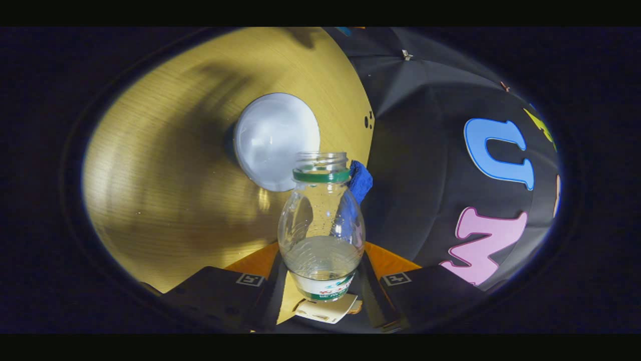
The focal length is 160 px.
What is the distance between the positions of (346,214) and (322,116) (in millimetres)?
193

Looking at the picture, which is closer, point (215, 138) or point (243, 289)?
point (243, 289)

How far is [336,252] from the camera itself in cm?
9.9

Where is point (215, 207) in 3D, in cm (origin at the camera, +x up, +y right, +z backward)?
(-1.1, -9.0, -12.7)

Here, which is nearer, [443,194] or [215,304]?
[215,304]

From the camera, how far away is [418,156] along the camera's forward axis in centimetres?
42.5

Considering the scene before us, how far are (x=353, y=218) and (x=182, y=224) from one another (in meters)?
0.14

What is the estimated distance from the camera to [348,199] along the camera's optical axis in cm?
10.1

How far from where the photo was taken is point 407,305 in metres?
0.05

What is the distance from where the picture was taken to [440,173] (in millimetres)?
394

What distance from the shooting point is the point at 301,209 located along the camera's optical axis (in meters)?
0.10

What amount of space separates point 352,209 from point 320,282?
0.06 m

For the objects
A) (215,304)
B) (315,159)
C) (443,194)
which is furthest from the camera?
(443,194)

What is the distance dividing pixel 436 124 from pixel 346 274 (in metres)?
0.59

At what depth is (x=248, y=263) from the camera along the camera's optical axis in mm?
101

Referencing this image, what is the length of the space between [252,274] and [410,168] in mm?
501

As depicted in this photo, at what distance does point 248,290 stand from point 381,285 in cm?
7.1

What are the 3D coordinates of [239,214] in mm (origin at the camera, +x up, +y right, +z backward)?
(-21, -76, -148)

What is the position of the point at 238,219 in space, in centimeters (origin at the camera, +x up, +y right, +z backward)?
(-2.6, -7.7, -14.8)

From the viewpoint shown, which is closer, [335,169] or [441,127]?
[335,169]

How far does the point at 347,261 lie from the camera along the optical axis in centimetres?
10.2

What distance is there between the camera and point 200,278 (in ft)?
0.21

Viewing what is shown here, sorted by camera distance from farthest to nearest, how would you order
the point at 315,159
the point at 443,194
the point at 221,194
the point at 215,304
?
the point at 443,194, the point at 221,194, the point at 315,159, the point at 215,304
